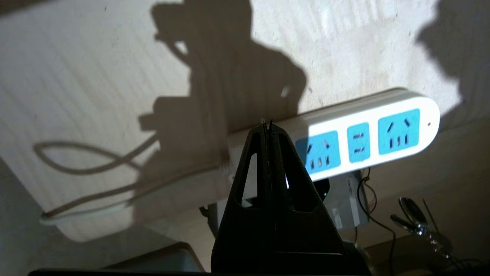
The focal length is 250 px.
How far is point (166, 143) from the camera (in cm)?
21.9
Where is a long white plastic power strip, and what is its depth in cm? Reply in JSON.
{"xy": [395, 102], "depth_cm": 19.6}
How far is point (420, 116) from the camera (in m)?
0.20
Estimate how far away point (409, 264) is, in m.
1.31
